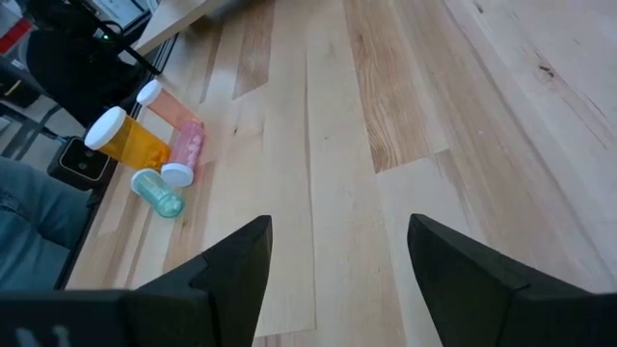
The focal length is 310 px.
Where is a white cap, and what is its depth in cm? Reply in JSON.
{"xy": [103, 130], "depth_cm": 27.3}
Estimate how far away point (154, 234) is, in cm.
27.0
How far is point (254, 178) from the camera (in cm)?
24.2
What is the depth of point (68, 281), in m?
0.30
